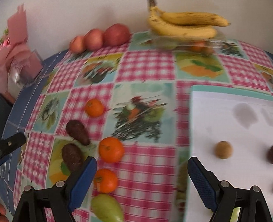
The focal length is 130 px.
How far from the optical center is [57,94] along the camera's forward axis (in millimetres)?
302

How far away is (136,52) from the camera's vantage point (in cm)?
31.3

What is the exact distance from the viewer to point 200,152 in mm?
158

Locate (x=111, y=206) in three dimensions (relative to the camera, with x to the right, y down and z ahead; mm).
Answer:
(-33, 119, 123)

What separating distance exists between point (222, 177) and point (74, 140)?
0.261 metres

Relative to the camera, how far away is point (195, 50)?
0.265 m

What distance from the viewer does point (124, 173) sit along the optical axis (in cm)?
17.0

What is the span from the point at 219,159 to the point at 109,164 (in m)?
0.170

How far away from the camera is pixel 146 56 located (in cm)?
28.9

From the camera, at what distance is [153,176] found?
0.524ft

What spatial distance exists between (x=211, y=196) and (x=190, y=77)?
0.714 feet

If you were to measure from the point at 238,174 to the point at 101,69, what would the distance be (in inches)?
14.09

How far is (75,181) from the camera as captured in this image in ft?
0.226

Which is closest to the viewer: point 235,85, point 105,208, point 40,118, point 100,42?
point 105,208

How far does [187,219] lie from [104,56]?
0.411 metres

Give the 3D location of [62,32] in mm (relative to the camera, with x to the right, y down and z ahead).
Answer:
(-319, -349, 394)

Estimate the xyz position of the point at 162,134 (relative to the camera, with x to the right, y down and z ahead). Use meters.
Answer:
(0.041, 0.036, 0.188)

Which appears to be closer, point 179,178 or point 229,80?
point 179,178

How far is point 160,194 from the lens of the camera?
0.144 meters

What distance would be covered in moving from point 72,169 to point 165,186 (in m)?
0.146

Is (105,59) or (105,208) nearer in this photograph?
(105,208)

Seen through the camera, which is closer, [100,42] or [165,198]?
[165,198]

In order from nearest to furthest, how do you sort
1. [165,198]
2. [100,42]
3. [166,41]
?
[165,198] → [166,41] → [100,42]
